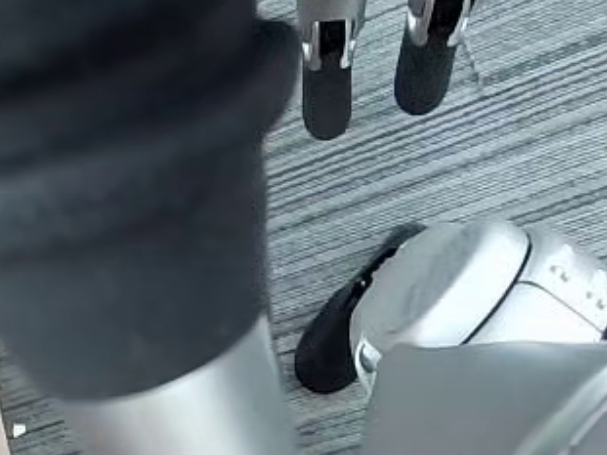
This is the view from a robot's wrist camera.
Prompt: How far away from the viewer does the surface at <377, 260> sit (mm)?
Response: 551

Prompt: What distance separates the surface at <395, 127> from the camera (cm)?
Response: 58.6

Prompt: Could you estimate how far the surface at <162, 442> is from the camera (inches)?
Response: 2.3

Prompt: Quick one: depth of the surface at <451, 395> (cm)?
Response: 15.3

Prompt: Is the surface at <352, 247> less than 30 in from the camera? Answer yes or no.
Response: yes

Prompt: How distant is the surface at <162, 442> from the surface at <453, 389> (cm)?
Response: 11.2

